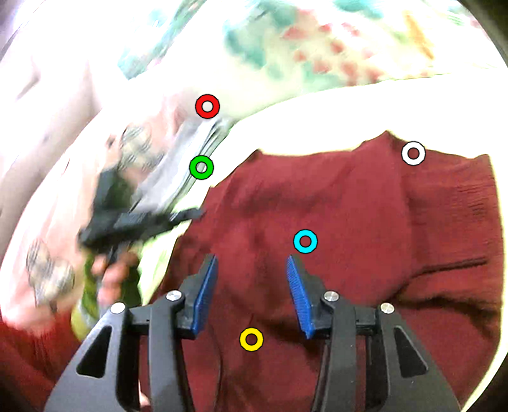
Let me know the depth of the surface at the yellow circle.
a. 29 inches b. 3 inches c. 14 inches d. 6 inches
d
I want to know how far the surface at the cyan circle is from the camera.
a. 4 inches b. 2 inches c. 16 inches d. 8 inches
d
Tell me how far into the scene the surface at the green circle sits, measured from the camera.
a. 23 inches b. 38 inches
a
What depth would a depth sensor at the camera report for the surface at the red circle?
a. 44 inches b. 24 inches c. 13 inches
b
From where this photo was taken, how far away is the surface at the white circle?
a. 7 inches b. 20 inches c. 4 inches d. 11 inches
a
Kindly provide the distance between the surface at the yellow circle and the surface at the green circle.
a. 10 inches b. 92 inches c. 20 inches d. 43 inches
c
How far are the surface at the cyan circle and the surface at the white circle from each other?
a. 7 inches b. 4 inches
a
